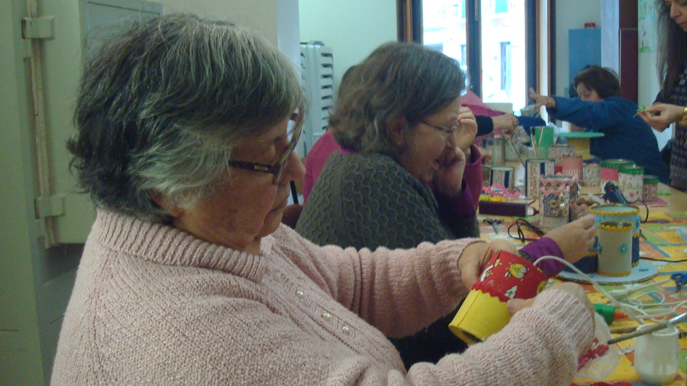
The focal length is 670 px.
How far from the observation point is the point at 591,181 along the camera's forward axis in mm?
2837

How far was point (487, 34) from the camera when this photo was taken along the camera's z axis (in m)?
7.55

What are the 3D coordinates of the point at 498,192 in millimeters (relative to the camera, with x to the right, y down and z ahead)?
(620, -2, 2677)

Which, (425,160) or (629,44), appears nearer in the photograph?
(425,160)

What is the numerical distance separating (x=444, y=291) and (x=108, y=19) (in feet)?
4.22

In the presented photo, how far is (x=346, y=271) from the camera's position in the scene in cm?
126

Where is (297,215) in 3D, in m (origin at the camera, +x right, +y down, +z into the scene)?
(-0.14, 0.07, 2.05)

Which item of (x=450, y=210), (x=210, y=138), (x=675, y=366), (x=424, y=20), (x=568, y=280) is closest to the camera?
(x=210, y=138)

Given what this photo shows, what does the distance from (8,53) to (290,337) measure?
4.46 feet

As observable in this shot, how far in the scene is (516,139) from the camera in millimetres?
4277

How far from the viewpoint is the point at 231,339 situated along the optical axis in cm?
70

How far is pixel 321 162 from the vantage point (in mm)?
2387

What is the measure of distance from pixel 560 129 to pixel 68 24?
5371mm

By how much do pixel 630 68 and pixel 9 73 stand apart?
5286 millimetres

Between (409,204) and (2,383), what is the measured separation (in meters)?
1.27

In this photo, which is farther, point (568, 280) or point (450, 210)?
point (450, 210)

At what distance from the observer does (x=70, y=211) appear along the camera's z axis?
1.85 metres

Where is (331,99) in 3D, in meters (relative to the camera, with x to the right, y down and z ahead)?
(-0.11, -0.91, 6.53)

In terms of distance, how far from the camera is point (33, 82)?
1801 millimetres

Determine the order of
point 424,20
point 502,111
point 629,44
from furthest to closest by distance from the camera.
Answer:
point 424,20, point 629,44, point 502,111

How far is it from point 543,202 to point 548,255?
0.82 m

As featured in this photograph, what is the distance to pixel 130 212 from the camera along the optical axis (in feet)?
2.63

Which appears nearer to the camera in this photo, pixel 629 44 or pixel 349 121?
pixel 349 121
